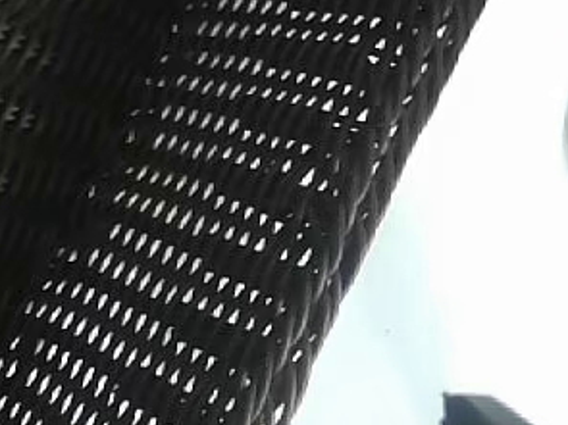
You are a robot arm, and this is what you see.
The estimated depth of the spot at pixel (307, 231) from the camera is 25.2 centimeters.
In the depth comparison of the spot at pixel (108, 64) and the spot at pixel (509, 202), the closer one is the spot at pixel (108, 64).
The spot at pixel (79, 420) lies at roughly 26.5 centimeters from the camera.
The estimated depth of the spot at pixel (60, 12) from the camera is 28.5 centimeters.
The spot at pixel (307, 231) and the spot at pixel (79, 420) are 8.1 centimeters apart.
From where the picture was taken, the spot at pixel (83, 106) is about 29.4 centimeters away.
